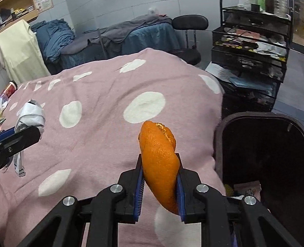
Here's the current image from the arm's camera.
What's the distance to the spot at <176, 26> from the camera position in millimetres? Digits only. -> 1112
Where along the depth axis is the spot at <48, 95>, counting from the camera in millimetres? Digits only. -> 467
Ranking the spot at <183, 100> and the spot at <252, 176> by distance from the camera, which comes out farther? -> spot at <252, 176>
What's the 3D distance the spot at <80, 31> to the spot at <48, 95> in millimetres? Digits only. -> 2580
